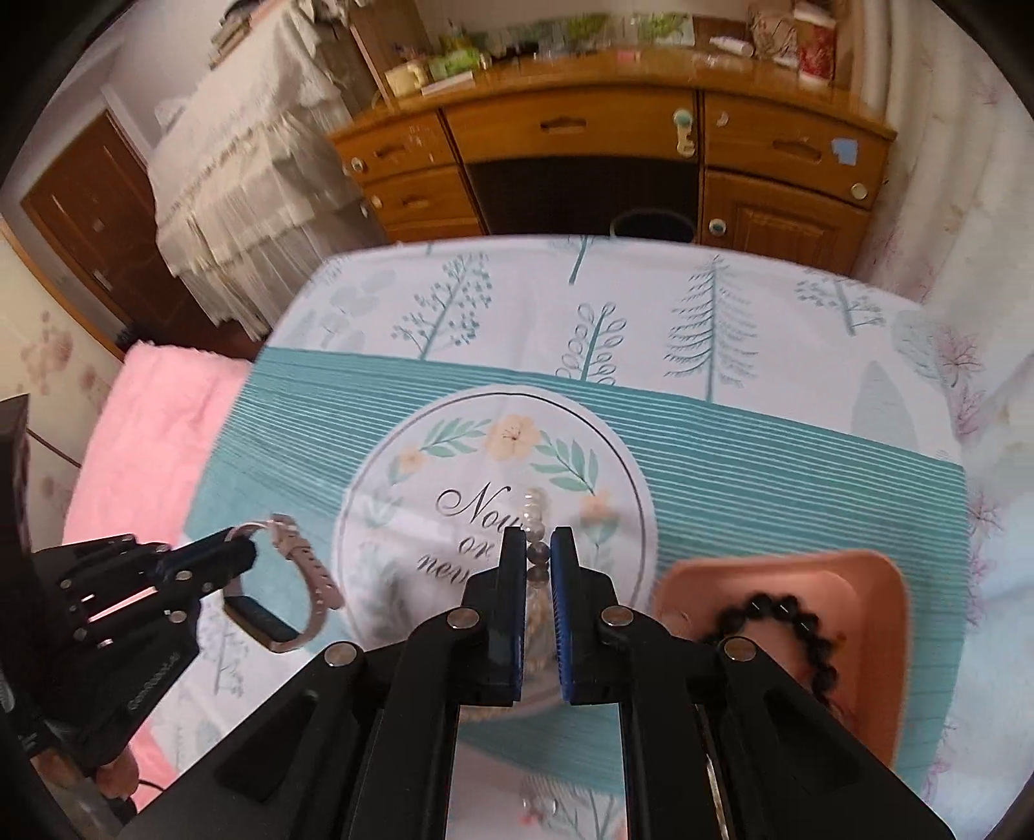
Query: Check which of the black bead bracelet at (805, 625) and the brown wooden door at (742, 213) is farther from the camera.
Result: The brown wooden door, by depth.
